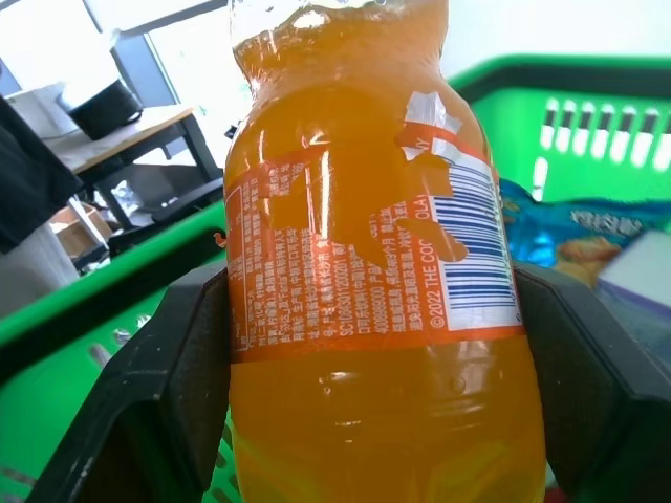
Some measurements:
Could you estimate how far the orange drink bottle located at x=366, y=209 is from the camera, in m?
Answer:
0.073 meters.
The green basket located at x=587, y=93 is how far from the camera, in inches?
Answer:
10.6 inches.
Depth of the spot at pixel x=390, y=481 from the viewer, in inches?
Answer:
2.6 inches.
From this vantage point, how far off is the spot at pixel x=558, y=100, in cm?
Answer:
28.6 centimeters.
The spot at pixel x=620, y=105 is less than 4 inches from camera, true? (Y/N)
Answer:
N.
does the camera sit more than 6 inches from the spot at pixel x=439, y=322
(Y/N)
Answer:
N.
